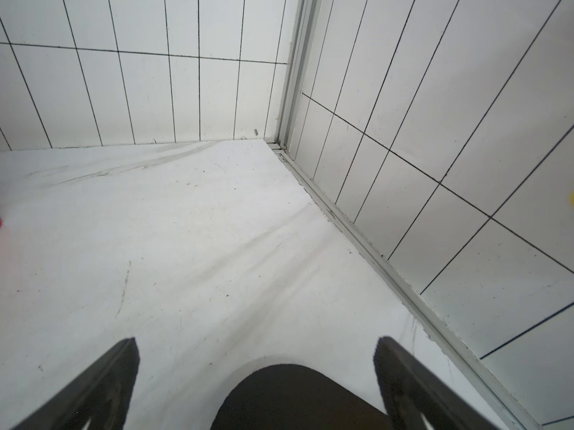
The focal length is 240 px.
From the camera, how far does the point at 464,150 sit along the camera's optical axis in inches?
11.27

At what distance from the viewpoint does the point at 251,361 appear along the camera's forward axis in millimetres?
201

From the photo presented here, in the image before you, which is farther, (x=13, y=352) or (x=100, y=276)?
(x=100, y=276)

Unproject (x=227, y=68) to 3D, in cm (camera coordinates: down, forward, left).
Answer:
(-26.0, 44.7, 11.6)

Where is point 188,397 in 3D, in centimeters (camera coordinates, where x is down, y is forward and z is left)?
(12.6, 17.1, 7.4)

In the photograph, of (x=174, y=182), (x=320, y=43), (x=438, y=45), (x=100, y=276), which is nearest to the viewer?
(x=100, y=276)

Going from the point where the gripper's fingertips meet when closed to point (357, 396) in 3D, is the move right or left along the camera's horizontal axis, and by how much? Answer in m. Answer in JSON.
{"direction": "right", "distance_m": 0.062}

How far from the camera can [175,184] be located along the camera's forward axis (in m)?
0.361

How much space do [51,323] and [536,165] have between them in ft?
1.447

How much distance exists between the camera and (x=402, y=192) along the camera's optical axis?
13.95 inches

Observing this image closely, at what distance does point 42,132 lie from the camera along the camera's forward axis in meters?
0.356

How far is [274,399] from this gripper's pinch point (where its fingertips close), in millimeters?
104

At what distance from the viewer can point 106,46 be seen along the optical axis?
13.41 inches

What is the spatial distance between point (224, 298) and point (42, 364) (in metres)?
0.146

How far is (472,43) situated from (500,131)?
0.088 m

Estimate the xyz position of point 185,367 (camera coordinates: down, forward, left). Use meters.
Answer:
(0.114, 0.184, 0.082)

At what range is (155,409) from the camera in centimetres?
16.0

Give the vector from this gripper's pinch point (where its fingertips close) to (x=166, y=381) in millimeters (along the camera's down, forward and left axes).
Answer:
(68, 79, 81)

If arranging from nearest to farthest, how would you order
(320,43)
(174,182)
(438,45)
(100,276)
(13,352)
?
(13,352), (100,276), (438,45), (174,182), (320,43)

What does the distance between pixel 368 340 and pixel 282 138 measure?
0.441 metres

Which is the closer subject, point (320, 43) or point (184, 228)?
point (184, 228)

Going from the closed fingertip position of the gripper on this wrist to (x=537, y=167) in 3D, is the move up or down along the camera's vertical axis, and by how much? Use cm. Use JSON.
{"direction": "up", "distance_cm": 8.9}

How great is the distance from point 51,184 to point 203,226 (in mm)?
229

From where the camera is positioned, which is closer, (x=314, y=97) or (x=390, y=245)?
(x=390, y=245)

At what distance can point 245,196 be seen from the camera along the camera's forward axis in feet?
1.238

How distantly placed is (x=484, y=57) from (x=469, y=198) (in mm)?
130

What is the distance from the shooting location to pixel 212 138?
0.511 m
